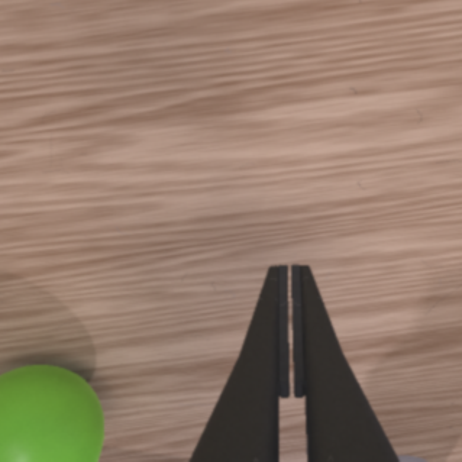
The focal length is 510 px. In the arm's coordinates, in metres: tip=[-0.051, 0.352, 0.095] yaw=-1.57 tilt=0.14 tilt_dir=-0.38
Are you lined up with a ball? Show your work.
Ball: at (29, 419)
Spot straight below the gripper: (272, 92)
Error right in the image ~ -0.110 m
Error up in the image ~ -0.128 m
Image right, in the arm's axes = (cos(yaw), sin(yaw)) = (cos(-1.57), sin(-1.57)) = (0.001, -1.000)
Image up, in the arm's axes = (-sin(yaw), cos(yaw)) = (1.000, 0.001)
Move = error right * image right + error up * image up = -0.110 * (0.001, -1.000) + (-0.128) * (1.000, 0.001) = (-0.128, 0.110) m
Target = tip + move = (-0.051, 0.352) + (-0.128, 0.110) = (-0.179, 0.462) m
Distance to move = sqrt((-0.128)**2 + 0.110**2) = 0.169 m
Lined up (within 0.02 m)? 0.169 >= 0.02, so no
